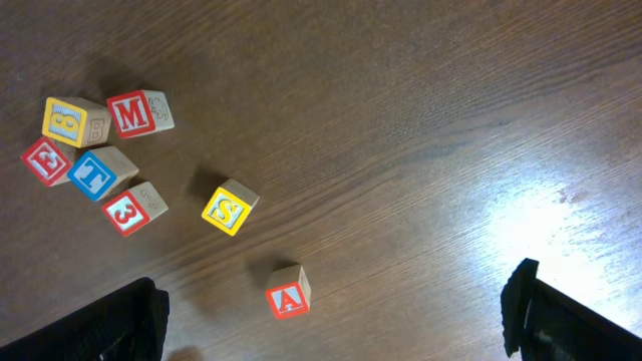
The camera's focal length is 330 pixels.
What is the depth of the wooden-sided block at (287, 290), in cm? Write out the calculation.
True size ≈ 4.0 cm
Endpoints: (281, 270), (295, 315)
Size in the image = sqrt((295 - 281)^2 + (315 - 270)^2) = 47 px
Distance from the camera = focal length * true size / size in the image = 330 * 4.0 / 47 = 28.1 cm
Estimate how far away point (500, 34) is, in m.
0.25
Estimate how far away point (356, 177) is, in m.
0.28
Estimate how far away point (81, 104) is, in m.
0.25
